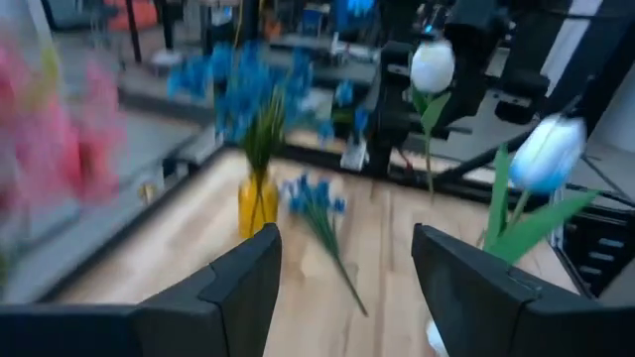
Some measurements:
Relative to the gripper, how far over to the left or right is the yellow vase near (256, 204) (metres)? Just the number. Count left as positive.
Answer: 0.110
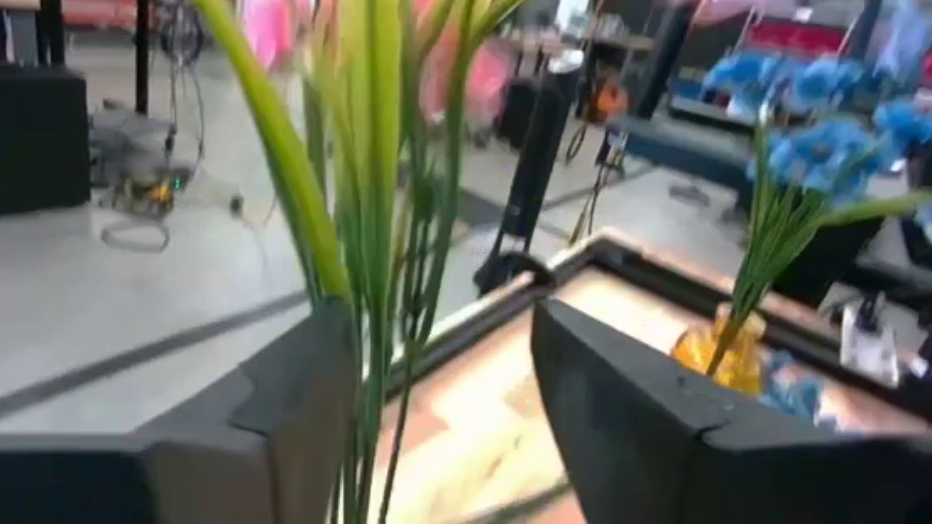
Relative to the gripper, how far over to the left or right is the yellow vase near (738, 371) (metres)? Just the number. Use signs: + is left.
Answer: -0.240
